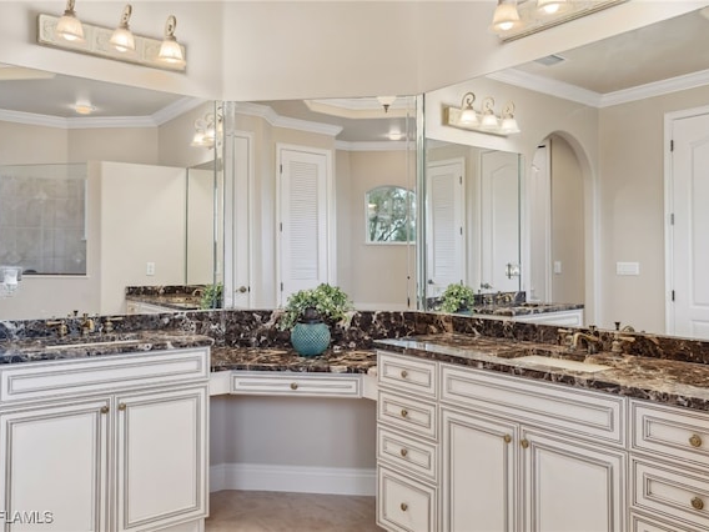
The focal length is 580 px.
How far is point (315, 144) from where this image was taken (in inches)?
132

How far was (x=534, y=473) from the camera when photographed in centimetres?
199

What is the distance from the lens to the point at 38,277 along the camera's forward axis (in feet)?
9.13

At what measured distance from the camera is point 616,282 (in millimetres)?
2382

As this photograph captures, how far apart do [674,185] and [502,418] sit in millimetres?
1113

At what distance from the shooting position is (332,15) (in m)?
3.26

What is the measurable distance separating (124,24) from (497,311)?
235 centimetres

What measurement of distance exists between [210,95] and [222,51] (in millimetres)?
268

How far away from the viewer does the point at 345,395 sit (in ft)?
9.21

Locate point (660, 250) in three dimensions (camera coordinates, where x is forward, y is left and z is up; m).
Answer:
(2.24, -1.20, 0.06)

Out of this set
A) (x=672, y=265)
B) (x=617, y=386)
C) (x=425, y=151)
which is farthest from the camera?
(x=425, y=151)

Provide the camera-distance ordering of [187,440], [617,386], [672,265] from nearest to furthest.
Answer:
[617,386] < [672,265] < [187,440]

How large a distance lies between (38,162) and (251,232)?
111cm

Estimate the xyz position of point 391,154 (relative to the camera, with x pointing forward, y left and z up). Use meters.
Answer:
(3.33, -0.21, 0.64)

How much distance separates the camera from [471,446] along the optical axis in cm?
221

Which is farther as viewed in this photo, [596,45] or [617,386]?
[596,45]

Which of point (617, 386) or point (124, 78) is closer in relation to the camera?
point (617, 386)

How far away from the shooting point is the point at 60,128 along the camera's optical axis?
2.87 meters

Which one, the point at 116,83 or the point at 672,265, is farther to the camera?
the point at 116,83

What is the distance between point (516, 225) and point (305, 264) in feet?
3.97

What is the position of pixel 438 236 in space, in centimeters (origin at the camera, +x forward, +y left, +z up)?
(321, -47, 16)

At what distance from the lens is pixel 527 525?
6.62 ft

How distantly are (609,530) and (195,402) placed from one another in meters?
1.78
